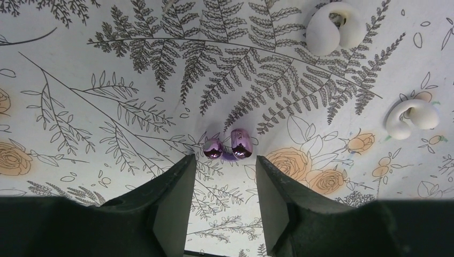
left or right of the gripper, the glossy purple earbud at (241, 144)? right
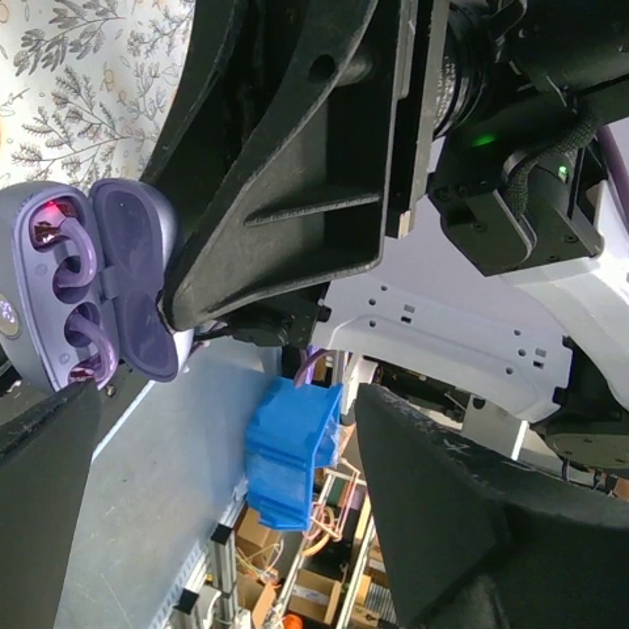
left or right of the gripper, the charging case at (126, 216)? left
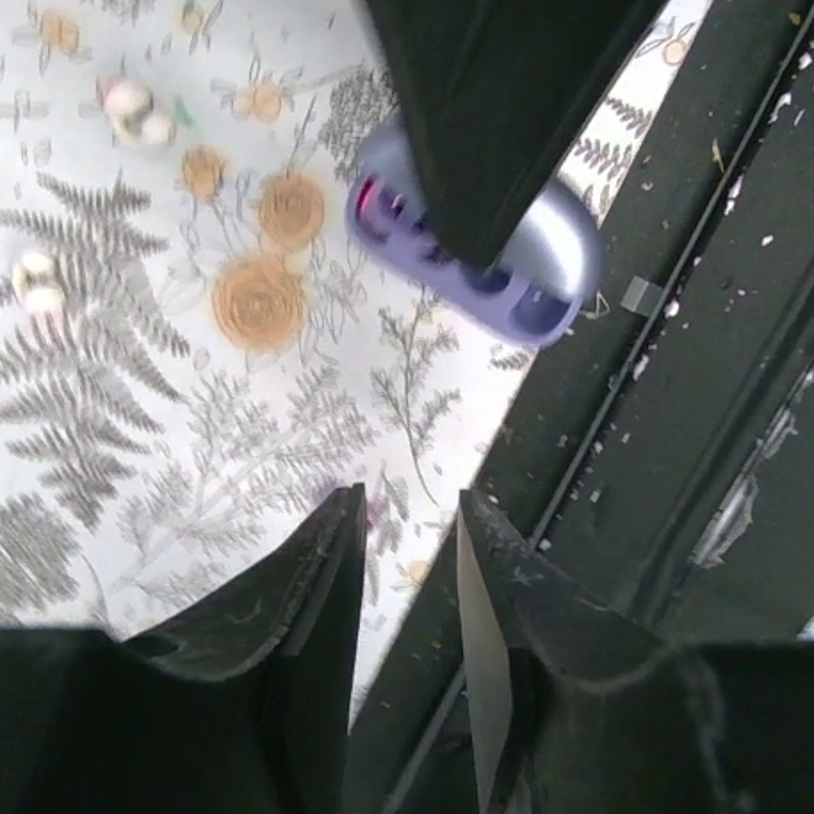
left or right of the gripper, the lavender charging case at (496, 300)? right
